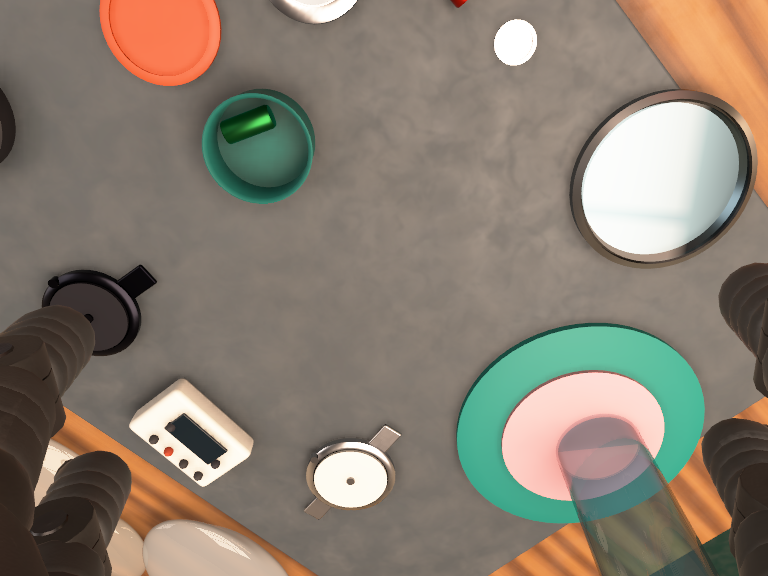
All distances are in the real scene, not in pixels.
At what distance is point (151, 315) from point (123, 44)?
319 mm

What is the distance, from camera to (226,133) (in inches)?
24.87

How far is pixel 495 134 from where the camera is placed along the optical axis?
665 millimetres

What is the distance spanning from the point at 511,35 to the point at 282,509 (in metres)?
0.71

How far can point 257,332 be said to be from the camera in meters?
0.77

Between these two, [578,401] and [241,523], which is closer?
[578,401]

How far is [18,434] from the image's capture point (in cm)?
8.6

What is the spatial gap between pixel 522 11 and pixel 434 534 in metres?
0.74

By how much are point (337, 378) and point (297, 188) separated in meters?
0.28

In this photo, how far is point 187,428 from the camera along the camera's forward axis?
780 mm

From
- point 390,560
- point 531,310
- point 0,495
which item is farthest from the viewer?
point 390,560

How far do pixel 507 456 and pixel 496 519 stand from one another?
5.74 inches

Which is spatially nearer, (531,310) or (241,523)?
(531,310)

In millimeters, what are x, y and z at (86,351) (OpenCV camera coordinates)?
(-62, 13, 125)

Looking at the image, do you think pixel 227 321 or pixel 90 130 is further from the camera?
pixel 227 321

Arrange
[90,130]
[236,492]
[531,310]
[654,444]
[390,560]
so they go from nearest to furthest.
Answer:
1. [90,130]
2. [531,310]
3. [654,444]
4. [236,492]
5. [390,560]

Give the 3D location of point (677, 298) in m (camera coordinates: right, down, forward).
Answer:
(0.369, 0.013, 0.755)

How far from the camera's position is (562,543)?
37.83 inches

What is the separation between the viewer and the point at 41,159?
2.203 ft

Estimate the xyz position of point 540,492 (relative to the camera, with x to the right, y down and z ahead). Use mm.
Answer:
(224, 293, 861)

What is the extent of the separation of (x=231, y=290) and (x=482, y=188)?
1.078ft

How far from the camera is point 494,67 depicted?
0.64m

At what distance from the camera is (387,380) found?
0.80 m
